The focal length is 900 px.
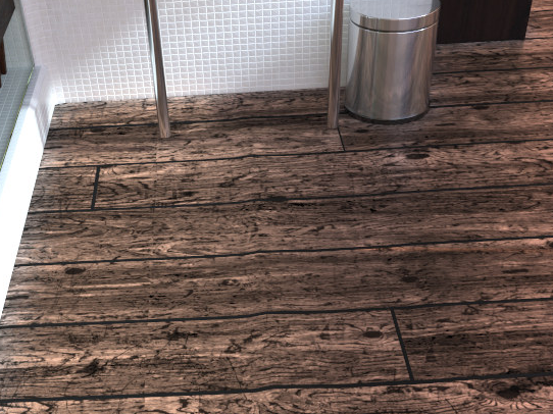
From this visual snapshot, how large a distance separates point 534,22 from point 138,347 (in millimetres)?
1843

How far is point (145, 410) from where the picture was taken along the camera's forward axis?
4.94ft

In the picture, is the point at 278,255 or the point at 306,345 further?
the point at 278,255

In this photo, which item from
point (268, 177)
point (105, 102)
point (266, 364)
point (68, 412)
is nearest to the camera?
point (68, 412)

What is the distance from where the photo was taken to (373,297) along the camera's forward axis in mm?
1762

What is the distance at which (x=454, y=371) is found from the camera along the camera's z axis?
158cm

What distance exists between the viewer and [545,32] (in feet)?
9.39

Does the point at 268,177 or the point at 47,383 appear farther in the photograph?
the point at 268,177

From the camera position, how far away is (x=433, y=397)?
5.03 ft

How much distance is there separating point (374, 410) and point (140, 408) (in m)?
0.40

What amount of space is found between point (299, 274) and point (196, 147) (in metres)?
0.60

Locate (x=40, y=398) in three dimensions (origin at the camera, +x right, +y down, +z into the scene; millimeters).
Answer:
(-412, 333, 1531)

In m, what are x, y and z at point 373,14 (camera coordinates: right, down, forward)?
(0.23, -0.45, 2.23)

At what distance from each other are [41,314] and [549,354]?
945mm

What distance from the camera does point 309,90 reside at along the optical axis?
2.56 meters

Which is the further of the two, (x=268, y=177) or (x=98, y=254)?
(x=268, y=177)

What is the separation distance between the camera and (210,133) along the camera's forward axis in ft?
7.72

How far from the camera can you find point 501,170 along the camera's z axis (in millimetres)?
2162

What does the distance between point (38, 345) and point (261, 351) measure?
0.42 meters

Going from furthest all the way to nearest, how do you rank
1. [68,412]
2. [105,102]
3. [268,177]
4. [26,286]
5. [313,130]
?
[105,102], [313,130], [268,177], [26,286], [68,412]

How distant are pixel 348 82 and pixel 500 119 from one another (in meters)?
0.40

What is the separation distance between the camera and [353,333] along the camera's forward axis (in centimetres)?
167

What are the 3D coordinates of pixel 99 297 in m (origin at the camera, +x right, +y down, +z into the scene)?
(-0.35, 0.18, 1.77)
